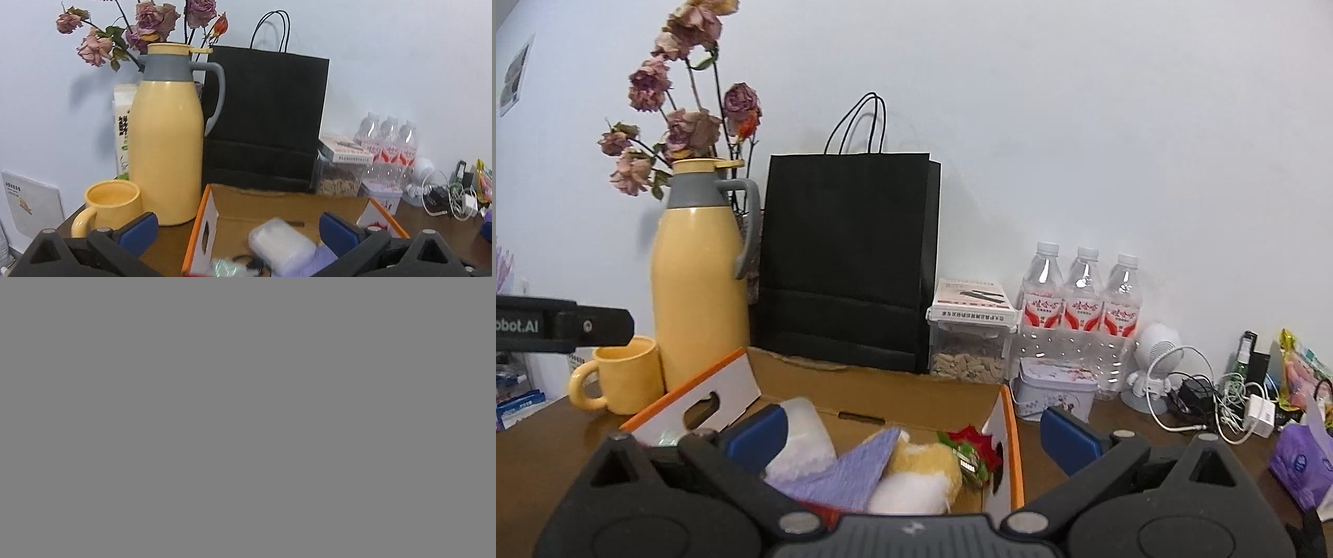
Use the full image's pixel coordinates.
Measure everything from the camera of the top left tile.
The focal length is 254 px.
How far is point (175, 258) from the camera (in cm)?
35.7
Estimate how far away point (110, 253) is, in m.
0.073
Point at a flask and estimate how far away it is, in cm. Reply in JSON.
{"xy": [166, 142], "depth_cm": 39.5}
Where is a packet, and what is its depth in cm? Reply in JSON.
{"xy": [279, 242], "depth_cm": 33.9}
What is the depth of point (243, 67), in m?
0.505
